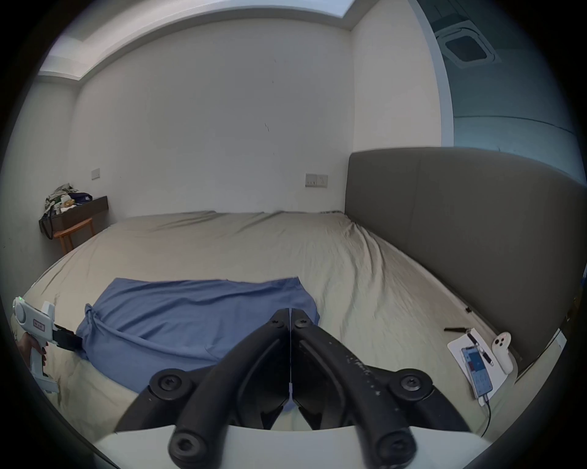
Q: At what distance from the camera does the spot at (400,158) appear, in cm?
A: The spot at (400,158) sits about 67.1cm away.
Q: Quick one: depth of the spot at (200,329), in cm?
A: Estimated at 32.2cm.
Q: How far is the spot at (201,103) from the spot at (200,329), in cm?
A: Straight line: 144.8cm.
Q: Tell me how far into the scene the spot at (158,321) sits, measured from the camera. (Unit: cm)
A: 30.9cm.
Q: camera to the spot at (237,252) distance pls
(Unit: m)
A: 0.689m from the camera.
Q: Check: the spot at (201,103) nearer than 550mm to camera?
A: no
